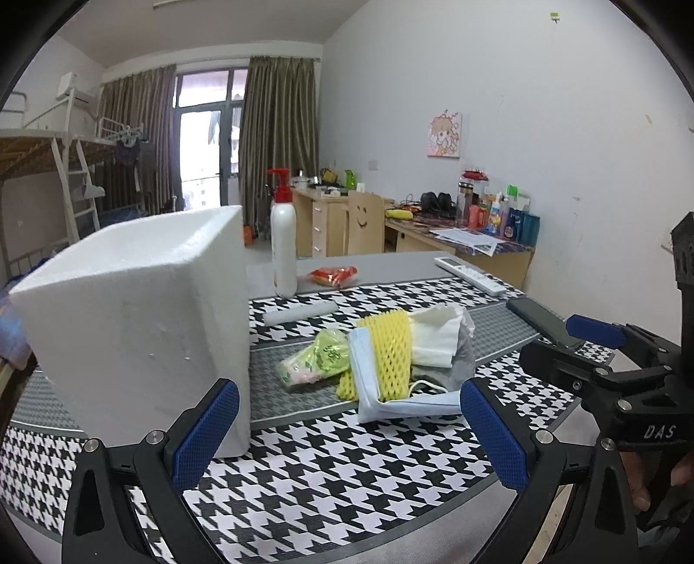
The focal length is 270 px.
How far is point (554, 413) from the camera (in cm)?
21.7
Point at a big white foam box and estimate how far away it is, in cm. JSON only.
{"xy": [139, 321], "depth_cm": 10.6}
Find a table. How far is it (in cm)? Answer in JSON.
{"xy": [330, 473], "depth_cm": 17.6}
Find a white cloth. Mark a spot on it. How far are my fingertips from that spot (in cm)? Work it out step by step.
Where the fingertips would meet: pixel (349, 371), depth ≈ 13.1 cm
White cloth: pixel (434, 340), depth ≈ 26.9 cm
Forward = object depth - fingertip depth = 26.9 - 13.1 = 13.8 cm
Right of the fingertips ≈ 8.9 cm
Down from the fingertips ≈ 0.6 cm
Straight-line distance = √(forward² + right² + down²) = √(13.8² + 8.9² + 0.6²) = 16.4 cm
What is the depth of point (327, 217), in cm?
184.3
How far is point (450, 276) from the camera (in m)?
0.56
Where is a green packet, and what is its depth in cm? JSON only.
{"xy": [319, 355], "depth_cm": 25.9}
